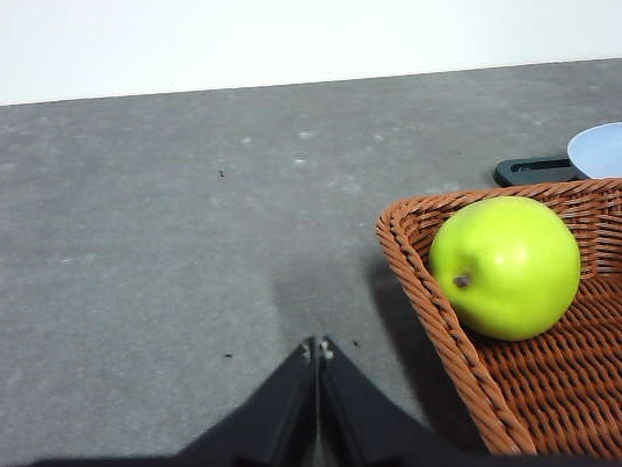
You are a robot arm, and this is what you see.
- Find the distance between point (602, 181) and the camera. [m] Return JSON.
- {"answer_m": 0.329}
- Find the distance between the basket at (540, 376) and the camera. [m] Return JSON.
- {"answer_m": 0.263}
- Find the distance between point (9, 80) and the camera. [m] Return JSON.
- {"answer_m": 0.694}
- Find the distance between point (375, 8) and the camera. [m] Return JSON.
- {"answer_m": 0.727}
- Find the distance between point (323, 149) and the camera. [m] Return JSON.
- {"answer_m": 0.558}
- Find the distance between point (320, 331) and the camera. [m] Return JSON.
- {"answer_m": 0.316}
